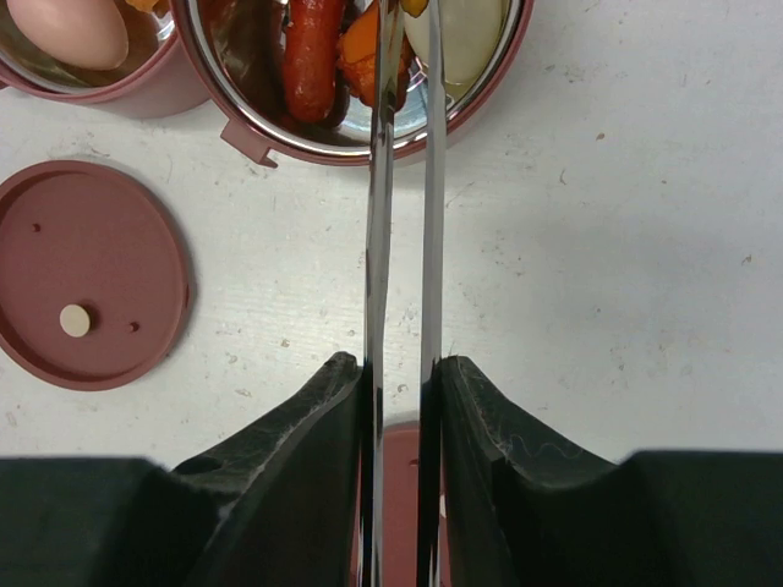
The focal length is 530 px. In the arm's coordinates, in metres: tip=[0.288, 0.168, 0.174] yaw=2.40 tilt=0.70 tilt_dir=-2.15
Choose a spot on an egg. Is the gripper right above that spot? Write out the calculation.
Egg: pixel (76, 29)
Spot straight below the gripper: (440, 271)
Error right in the picture ~ -0.187 m
Error up in the picture ~ 0.129 m
Picture right, in the arm's axes = (cos(yaw), sin(yaw)) = (cos(2.40), sin(2.40)) = (-0.737, 0.675)
Picture up, in the arm's axes = (-sin(yaw), cos(yaw)) = (-0.675, -0.737)
Move = error right * picture right + error up * picture up = -0.187 * (-0.737, 0.675) + 0.129 * (-0.675, -0.737) = (0.051, -0.221) m
New position = tip + move = (0.288, 0.168) + (0.051, -0.221) = (0.339, -0.053) m
Distance to move = sqrt(0.051**2 + (-0.221)**2) = 0.227 m
Lined up (within 0.02 m)? 0.227 >= 0.02, so no
